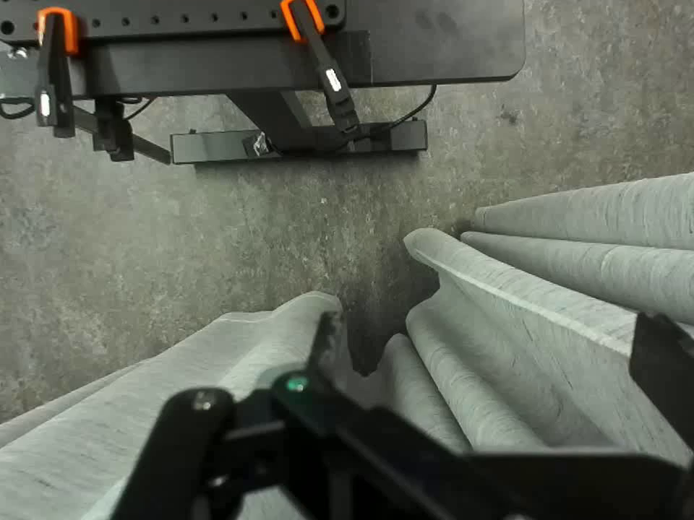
Operator: Is it the case that the spot at (147, 414) lies farther from the camera than the spot at (377, 153)? (Y/N)
Robot: N
Operator: Of the two, the spot at (121, 409) and the spot at (311, 223), which is closest to the camera?
Robot: spot at (121, 409)
Operator: Estimate depth: the spot at (295, 62). In metres, please. Round it. Number only.
Robot: 0.5
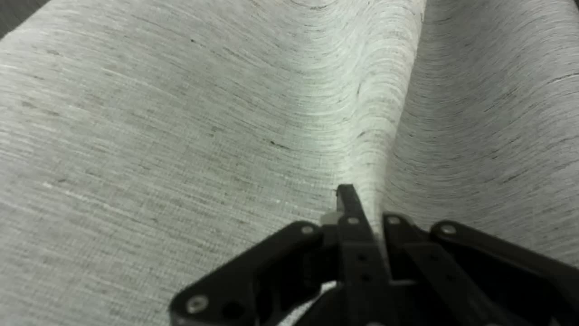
Operator: Is it the case that the spot at (215, 284) lies farther from the camera than the spot at (343, 193)? (Y/N)
Robot: N
Operator: Of the two, the spot at (349, 299) and the spot at (272, 301), which is closest to the camera?
Robot: spot at (349, 299)
Operator: Estimate depth: the spot at (240, 257). In metres, please. Round it. Number only.
Robot: 0.1
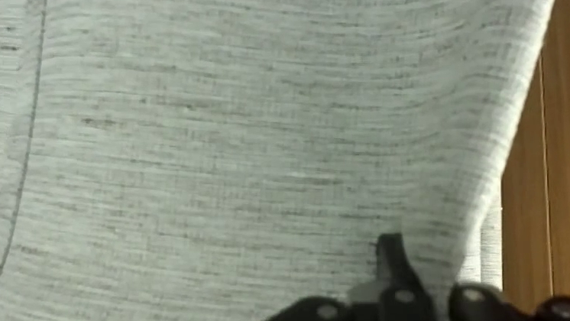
Operator: Is it the case that the spot at (445, 276) lies farther from the camera than the spot at (549, 102)? (Y/N)
Robot: N
Operator: Estimate depth: the spot at (540, 107). In metres, please. Round it. Number only.
Robot: 1.4
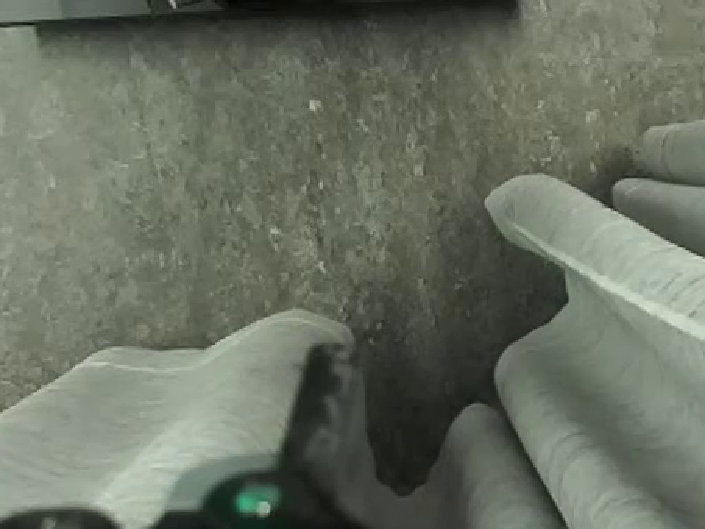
Operator: Is it the case that the spot at (317, 389) lies farther from the camera than the spot at (329, 47)? (Y/N)
Robot: N
Operator: Estimate depth: the spot at (317, 152). In metres, please. Round it. Number only.
Robot: 1.4
